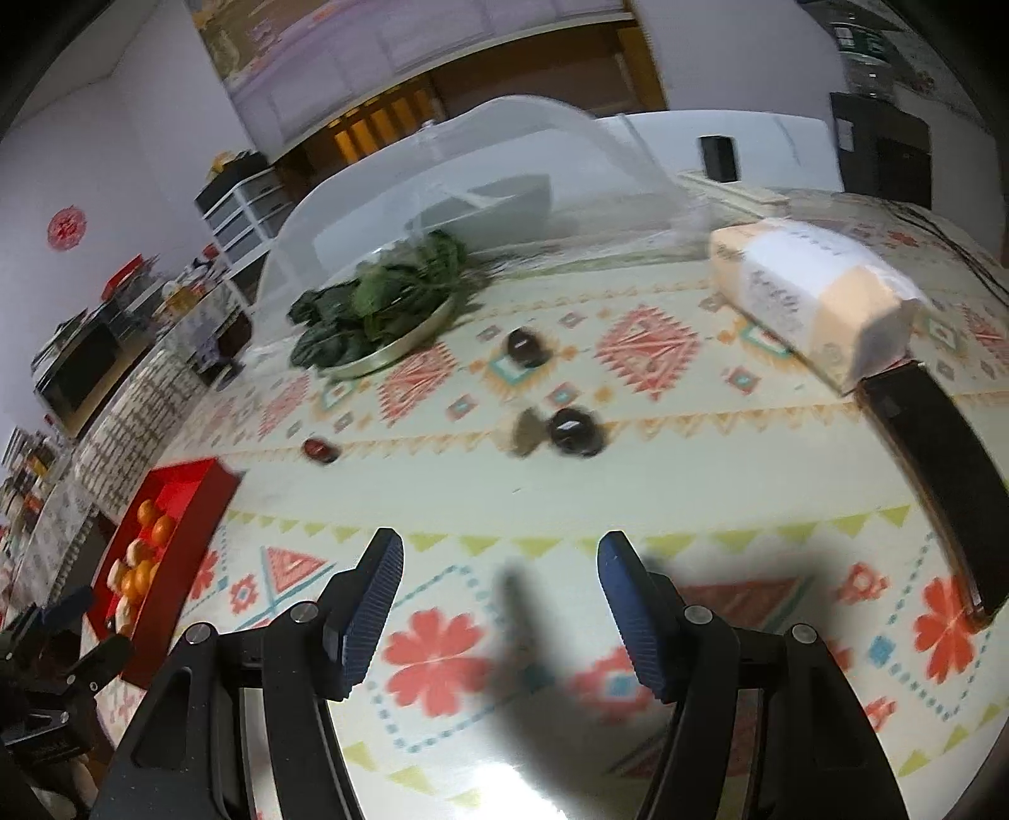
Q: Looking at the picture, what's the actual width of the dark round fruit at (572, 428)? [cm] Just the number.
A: 3.0
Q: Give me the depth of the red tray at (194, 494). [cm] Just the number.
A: 26.0
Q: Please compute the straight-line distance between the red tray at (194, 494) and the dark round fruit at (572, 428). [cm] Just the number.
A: 31.7
